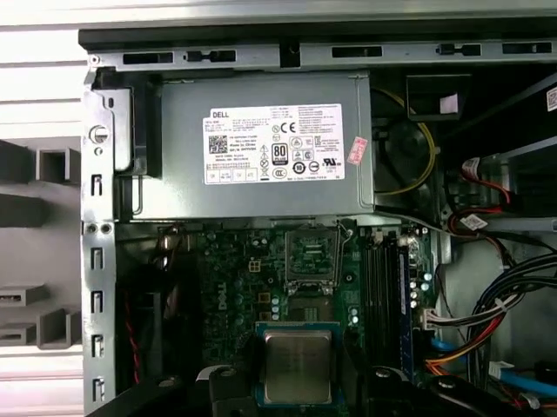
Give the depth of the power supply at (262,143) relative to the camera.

Approximately 19.1 centimeters

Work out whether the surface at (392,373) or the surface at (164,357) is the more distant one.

The surface at (164,357)

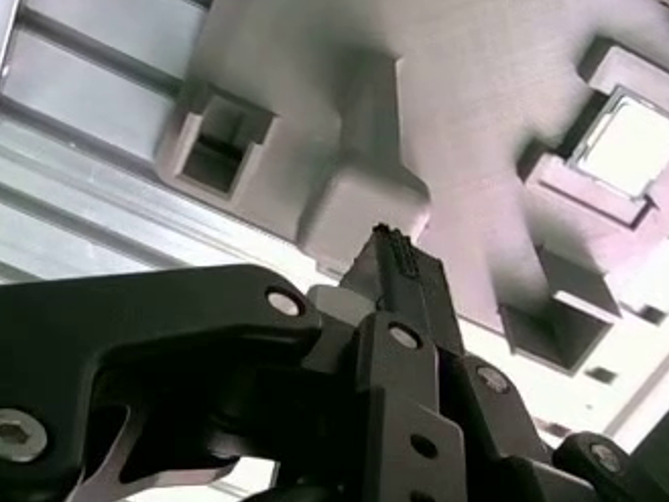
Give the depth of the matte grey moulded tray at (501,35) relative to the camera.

Approximately 32.8 centimeters

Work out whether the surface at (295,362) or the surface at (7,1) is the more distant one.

The surface at (7,1)

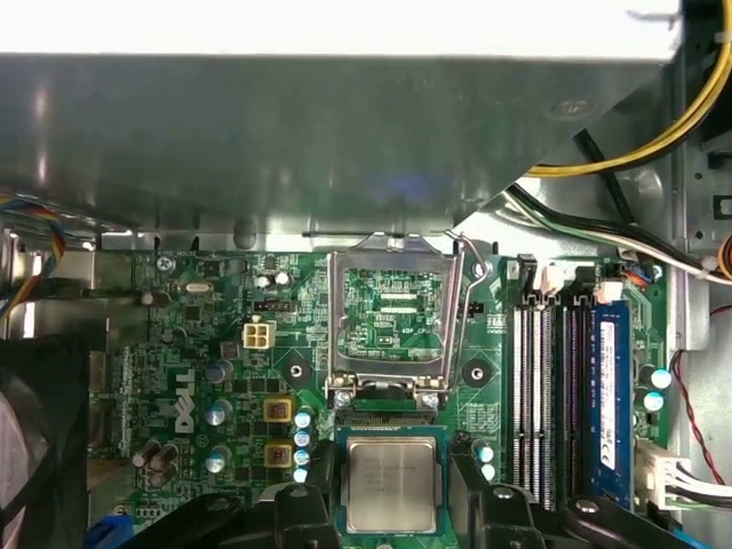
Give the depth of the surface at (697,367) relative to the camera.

Approximately 20.3 centimeters

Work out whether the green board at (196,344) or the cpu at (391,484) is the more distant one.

The green board

